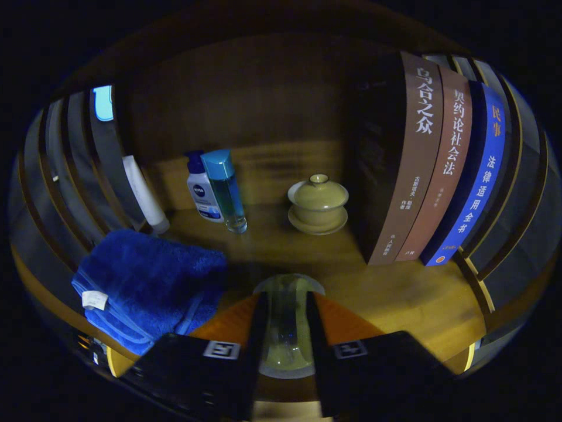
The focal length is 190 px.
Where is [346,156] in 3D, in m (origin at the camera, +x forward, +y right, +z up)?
(0.286, 0.104, 0.102)

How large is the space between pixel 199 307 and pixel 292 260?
0.130 m

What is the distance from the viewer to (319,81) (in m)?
0.209

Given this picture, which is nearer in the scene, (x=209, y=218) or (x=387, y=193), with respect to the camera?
(x=387, y=193)

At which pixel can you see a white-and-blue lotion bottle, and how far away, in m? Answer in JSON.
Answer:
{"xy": [202, 190], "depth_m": 0.268}

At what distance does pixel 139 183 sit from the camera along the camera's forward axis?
236 mm

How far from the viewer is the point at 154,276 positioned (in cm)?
15.1

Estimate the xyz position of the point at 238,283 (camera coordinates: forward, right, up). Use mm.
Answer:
(210, -52, -99)

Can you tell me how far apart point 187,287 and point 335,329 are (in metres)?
0.141

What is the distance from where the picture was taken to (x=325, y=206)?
0.229 metres

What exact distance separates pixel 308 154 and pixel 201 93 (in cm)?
20.6

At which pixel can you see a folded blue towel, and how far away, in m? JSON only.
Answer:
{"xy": [149, 286], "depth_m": 0.139}

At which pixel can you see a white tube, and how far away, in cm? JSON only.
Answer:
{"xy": [144, 197], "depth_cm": 25.5}

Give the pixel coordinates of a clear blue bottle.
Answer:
[225,190]

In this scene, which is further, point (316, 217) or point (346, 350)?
point (316, 217)

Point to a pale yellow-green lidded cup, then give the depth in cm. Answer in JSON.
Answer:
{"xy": [318, 202], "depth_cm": 23.3}

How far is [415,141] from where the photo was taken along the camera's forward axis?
11.3 centimetres

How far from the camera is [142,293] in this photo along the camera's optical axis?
5.12 inches

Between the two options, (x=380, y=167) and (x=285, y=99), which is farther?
(x=285, y=99)

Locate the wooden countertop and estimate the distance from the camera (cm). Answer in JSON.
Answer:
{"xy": [407, 293], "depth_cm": 16.6}

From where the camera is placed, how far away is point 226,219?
273mm

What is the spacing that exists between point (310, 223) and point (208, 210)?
164 millimetres

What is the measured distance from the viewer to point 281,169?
1.008ft
